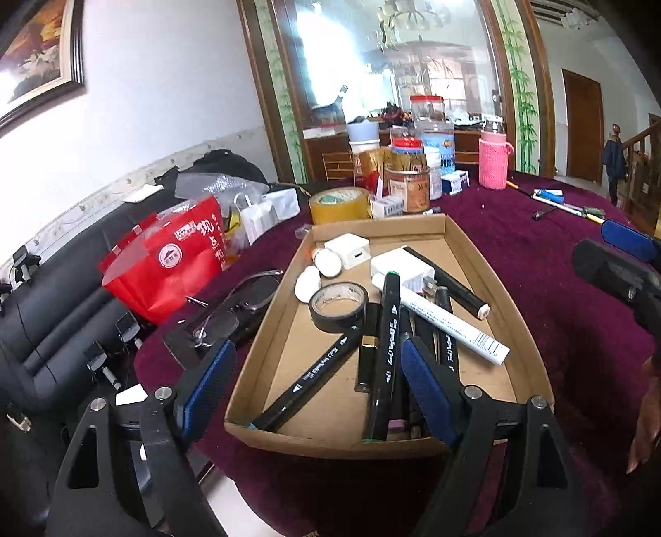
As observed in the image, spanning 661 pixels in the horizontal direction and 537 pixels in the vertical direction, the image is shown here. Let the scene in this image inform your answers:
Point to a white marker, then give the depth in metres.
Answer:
(450, 322), 0.170 metres

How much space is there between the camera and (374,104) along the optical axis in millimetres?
1281

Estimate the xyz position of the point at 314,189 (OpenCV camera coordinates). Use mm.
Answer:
(-19, -464, 1412)

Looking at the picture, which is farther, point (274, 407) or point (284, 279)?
point (284, 279)

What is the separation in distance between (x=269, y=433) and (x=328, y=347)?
0.363 ft

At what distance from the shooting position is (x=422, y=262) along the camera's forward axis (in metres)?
0.249

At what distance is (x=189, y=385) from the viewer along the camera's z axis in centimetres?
7.6

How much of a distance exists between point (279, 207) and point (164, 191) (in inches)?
22.19

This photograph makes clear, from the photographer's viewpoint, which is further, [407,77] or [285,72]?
[285,72]

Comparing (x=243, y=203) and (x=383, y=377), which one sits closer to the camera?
(x=383, y=377)

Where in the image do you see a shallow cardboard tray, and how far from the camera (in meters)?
(512,326), 0.153 meters

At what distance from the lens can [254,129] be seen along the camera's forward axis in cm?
165.1

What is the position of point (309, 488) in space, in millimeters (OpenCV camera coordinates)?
(-5, 140, 119)

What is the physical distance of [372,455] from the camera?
4.26 inches

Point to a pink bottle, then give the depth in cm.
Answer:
(494, 163), 45.4 cm

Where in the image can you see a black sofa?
[50,314]

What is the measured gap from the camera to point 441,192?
486 mm

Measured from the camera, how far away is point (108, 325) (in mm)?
696

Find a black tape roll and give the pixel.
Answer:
(339, 306)

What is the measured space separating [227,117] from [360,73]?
92.0 cm

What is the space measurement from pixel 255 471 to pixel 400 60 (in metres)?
1.689

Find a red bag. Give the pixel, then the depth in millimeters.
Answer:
[165, 260], 668 millimeters

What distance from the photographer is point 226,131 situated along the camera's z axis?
145.4 centimetres
